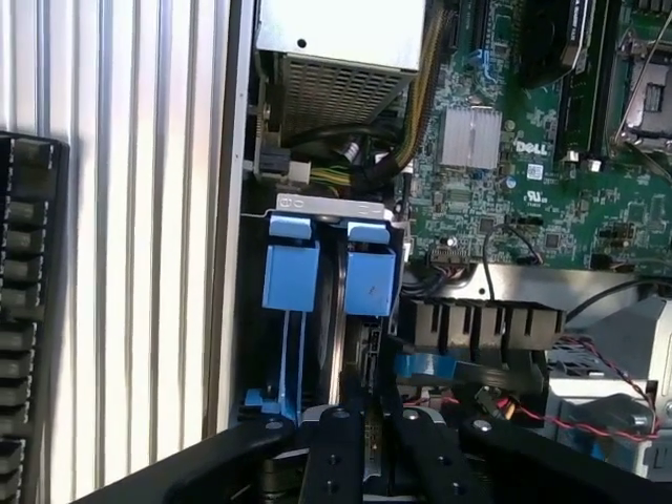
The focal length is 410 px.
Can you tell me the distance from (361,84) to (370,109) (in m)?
0.041

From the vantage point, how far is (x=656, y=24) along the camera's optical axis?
326 mm

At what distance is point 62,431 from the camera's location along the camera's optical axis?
0.322 m

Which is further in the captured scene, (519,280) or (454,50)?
(519,280)

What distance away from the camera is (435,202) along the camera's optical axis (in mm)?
316

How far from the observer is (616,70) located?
325 mm

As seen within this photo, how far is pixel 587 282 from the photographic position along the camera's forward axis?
0.352 meters

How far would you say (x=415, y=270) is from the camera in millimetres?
325

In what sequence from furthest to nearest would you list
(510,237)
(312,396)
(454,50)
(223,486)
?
1. (510,237)
2. (454,50)
3. (312,396)
4. (223,486)

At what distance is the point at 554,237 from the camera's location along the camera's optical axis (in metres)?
0.334

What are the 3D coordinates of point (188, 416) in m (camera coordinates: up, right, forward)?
(-0.131, -0.121, 0.338)

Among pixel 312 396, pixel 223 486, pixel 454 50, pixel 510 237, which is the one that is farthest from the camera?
pixel 510 237

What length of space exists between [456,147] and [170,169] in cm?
21.5

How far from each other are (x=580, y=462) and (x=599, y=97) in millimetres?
333

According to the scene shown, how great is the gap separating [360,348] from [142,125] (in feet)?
0.792

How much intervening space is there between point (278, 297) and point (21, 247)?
0.209 meters

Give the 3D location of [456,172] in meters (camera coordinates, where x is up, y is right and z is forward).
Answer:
(0.065, 0.093, 0.317)

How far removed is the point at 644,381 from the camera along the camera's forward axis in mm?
265

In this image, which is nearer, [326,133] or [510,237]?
[326,133]

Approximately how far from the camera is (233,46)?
0.146 meters

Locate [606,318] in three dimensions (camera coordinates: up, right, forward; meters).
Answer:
(-0.046, 0.200, 0.302)

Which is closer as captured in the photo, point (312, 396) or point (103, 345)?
point (312, 396)

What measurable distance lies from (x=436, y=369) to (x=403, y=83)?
0.147m
